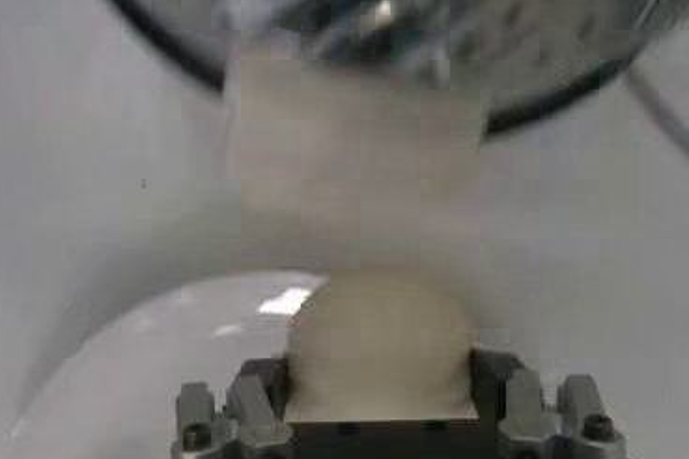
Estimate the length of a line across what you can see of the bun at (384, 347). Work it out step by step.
Actual size: about 6.8 cm
Endpoints: (288, 347), (471, 347)
Size in pixels = 471 - 288 = 183 px
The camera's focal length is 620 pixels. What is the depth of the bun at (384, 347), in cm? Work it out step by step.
Depth = focal length * actual size / size in pixels = 620 * 6.8 / 183 = 23.0 cm
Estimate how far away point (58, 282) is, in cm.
38.5
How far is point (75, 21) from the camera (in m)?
0.41
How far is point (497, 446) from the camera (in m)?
0.15
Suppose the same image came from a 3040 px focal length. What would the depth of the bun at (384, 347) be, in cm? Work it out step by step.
Depth = focal length * actual size / size in pixels = 3040 * 6.8 / 183 = 113.0 cm
